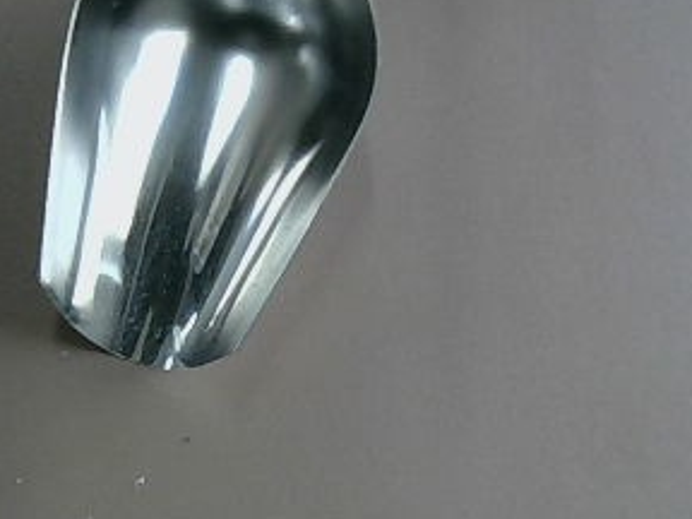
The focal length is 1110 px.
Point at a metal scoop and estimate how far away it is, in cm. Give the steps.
Position in the image: (219, 61)
Edge pixels: (64, 74), (361, 117)
Size in the image = sqrt((361 - 64)^2 + (117 - 74)^2) = 300 px
Real size ≈ 9.4 cm
Depth = focal length * real size / size in the image = 1110 * 9.4 / 300 = 34.8 cm
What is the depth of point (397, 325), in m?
0.383
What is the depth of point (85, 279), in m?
0.356
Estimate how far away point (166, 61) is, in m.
0.355
